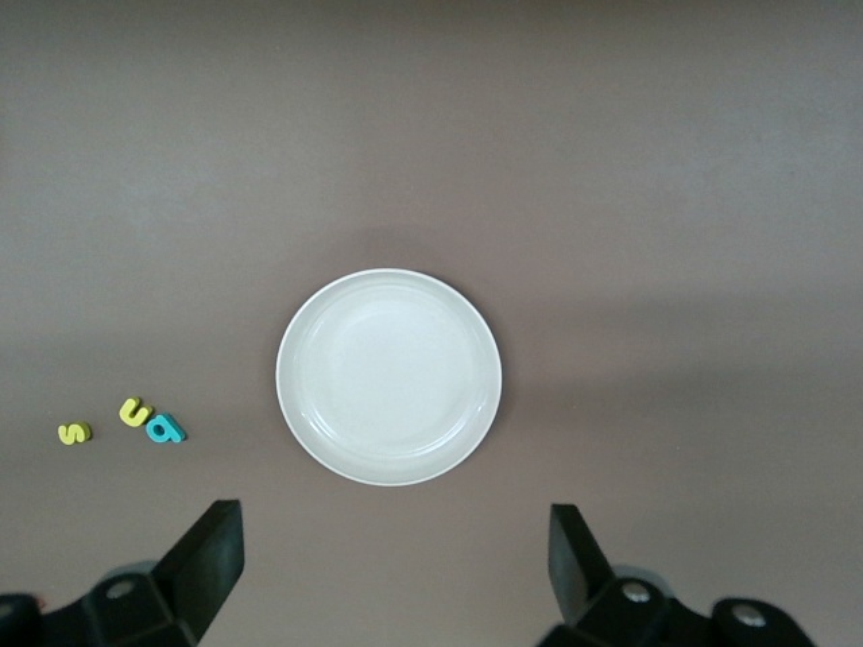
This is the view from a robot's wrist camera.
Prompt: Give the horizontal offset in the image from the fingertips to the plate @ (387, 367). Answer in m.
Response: 0.030 m left

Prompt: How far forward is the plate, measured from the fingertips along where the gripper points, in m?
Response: 0.317 m

